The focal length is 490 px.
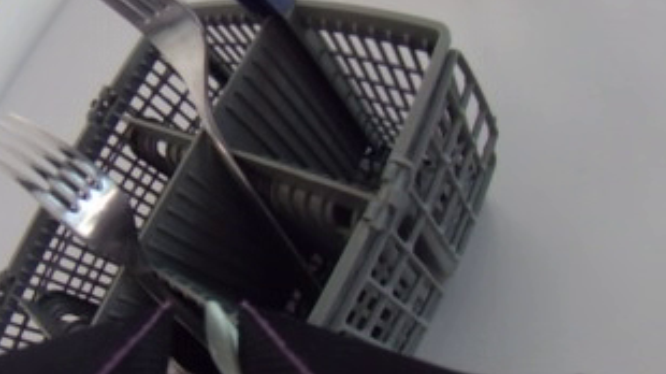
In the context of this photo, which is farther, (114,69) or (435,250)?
(114,69)

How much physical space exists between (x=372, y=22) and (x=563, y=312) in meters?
0.15

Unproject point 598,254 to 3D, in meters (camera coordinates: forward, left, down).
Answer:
(0.207, -0.129, 0.030)

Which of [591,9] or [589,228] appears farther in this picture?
[591,9]

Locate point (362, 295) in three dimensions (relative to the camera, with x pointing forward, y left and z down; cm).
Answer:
(13.6, -0.9, 3.0)

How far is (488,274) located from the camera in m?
0.23

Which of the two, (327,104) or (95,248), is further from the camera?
(327,104)

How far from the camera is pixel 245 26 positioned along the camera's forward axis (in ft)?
0.61

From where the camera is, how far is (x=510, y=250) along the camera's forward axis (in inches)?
8.89

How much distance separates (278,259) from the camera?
0.20 meters

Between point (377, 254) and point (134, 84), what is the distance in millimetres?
149

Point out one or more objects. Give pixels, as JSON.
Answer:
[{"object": "pale handle", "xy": [215, 340]}]

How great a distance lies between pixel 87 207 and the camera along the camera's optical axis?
140mm

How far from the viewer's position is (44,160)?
137 millimetres

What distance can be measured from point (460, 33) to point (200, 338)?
0.23 m

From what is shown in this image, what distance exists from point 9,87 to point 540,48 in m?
0.63

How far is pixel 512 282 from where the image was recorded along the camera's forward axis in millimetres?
219

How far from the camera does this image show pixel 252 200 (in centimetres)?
18.3
